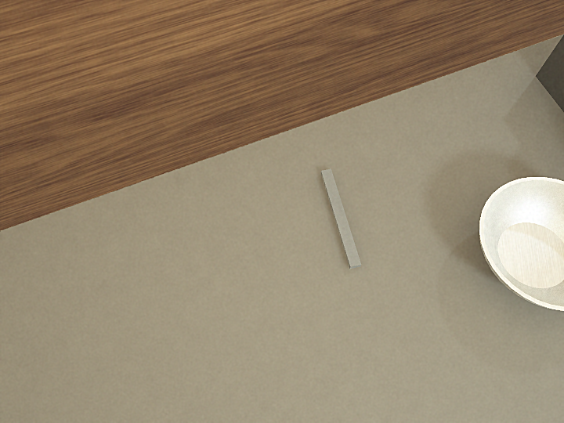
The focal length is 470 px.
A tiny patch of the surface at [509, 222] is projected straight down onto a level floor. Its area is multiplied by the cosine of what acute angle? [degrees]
roughly 35 degrees
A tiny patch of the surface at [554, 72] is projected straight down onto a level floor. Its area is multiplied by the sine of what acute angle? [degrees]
roughly 0 degrees
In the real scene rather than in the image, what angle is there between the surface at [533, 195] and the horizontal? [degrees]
roughly 58 degrees
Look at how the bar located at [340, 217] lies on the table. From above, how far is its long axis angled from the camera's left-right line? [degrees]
roughly 77 degrees
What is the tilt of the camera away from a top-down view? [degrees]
roughly 26 degrees
